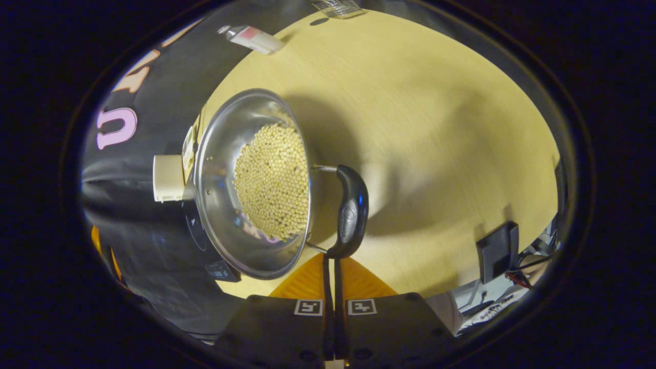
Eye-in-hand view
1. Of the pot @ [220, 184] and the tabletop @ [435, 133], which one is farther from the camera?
The pot
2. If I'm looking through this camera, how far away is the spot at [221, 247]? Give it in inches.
9.4 in
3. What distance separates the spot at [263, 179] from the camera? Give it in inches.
9.8 in
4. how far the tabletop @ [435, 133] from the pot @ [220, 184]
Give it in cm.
36.0 cm
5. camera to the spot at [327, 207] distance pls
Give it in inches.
8.3 in
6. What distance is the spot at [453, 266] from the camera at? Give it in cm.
13.5 cm
